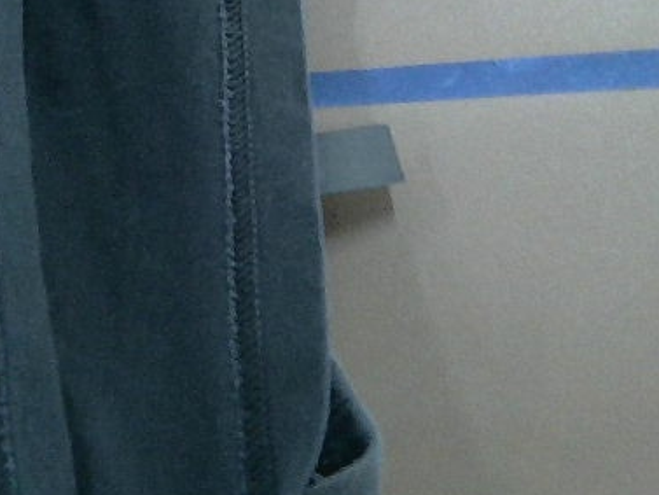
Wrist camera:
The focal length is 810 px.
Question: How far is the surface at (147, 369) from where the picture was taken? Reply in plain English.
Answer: 16 cm or so.

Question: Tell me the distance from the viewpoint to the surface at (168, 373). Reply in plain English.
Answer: It's about 16 cm away.

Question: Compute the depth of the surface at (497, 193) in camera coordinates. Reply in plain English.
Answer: Maybe 20 cm.

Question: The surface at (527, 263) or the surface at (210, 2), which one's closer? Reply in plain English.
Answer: the surface at (210, 2)

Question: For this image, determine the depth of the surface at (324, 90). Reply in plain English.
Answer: Its depth is about 21 cm.

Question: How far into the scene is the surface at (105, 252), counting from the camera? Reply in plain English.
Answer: About 17 cm.

